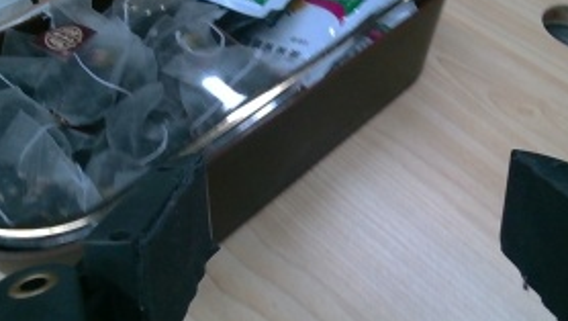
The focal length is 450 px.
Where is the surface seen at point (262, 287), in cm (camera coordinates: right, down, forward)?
(-0.9, 5.5, 19.5)

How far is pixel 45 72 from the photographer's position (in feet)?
0.64

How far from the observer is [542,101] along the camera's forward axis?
252 mm

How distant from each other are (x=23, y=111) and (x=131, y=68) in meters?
0.04

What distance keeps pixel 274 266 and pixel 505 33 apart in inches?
8.66

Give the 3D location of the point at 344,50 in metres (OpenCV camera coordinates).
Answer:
(0.027, -0.048, 0.192)

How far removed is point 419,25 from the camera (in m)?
0.21

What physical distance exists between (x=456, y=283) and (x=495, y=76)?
0.453ft

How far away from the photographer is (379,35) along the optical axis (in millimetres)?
195

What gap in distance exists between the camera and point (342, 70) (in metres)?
0.18

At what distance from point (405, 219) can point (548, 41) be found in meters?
0.17

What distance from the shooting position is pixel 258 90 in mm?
179

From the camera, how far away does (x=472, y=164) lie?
228 mm

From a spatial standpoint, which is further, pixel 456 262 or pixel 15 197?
pixel 456 262

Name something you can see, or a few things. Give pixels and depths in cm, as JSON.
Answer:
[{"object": "tea bag", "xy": [11, 170], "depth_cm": 17.2}]

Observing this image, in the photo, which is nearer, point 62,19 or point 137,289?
point 137,289

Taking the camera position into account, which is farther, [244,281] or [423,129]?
[423,129]

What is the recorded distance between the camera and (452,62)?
270 mm
